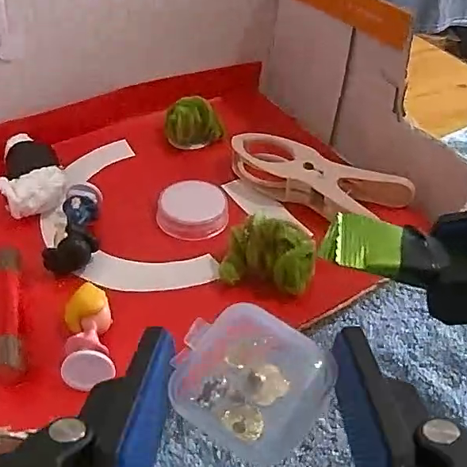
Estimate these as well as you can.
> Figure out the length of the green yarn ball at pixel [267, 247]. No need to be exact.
0.04 m
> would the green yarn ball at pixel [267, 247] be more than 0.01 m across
yes
